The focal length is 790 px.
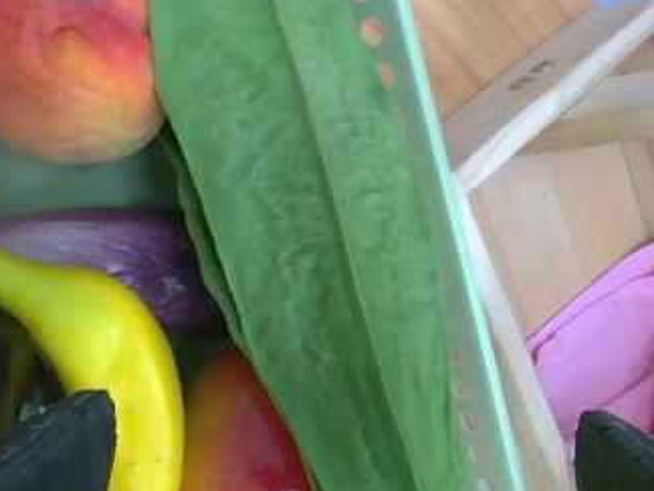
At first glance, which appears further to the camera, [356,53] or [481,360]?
[481,360]

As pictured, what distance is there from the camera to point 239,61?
217mm

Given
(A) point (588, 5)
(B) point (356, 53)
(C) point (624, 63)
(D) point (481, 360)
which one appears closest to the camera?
(B) point (356, 53)

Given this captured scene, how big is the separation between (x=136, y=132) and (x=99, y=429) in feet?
0.344

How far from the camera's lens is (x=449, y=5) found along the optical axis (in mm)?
412

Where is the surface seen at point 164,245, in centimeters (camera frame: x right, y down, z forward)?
(-5.1, 0.0, 25.1)

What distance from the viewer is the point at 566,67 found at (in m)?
0.398

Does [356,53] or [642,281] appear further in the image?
[642,281]

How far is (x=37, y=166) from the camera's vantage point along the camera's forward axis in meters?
0.260

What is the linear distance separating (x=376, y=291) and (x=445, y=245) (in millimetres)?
75

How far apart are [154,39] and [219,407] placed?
11.1 centimetres

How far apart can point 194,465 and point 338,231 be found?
3.49 inches

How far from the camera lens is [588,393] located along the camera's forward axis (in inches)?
18.45

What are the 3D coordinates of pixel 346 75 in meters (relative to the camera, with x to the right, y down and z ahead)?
(0.006, -0.048, 0.231)

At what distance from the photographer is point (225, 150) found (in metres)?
0.214

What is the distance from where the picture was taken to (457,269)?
283 millimetres

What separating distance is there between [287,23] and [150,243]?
79 mm

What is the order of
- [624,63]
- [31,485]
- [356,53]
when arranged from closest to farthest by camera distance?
[31,485], [356,53], [624,63]

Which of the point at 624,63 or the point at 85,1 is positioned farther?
the point at 624,63

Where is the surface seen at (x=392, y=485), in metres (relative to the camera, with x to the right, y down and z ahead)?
(0.017, 0.063, 0.202)

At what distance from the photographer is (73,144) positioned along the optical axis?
0.218m

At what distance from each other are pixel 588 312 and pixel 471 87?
0.157 m

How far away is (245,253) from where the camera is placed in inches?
8.42
